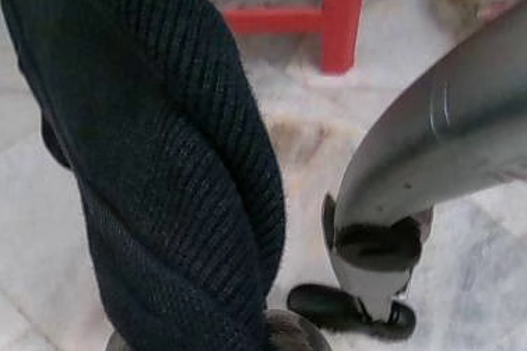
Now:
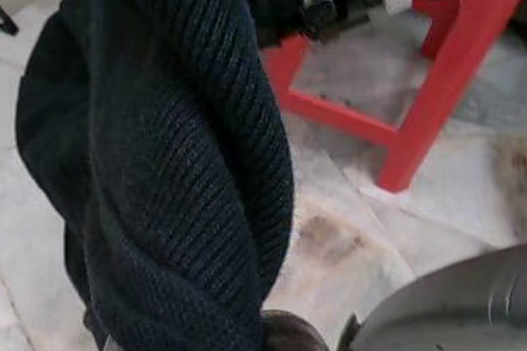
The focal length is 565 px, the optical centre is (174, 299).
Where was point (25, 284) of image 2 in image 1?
[26, 288]
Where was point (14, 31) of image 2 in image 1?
out of view
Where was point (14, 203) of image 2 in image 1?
out of view
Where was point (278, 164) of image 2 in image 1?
on the gripper
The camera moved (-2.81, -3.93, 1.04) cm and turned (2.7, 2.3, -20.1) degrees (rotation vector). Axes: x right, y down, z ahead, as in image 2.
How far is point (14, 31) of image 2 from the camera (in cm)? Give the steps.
Match in image 1: out of view, so can't triangulate
Depth ≈ 106.5 cm
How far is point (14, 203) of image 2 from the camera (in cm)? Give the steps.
Match in image 1: out of view, so can't triangulate
Depth ≈ 94.6 cm
